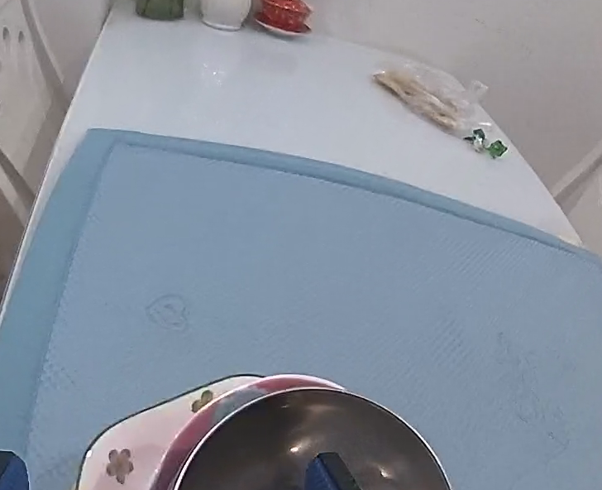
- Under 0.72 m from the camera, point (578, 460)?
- Yes.
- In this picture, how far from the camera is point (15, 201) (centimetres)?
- 48.4 cm.
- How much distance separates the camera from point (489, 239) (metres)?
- 0.589 m.
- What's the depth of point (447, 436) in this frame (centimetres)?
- 35.9 cm.
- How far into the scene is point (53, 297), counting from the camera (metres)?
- 0.325 m.
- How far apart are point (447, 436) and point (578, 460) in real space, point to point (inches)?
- 6.3 in.
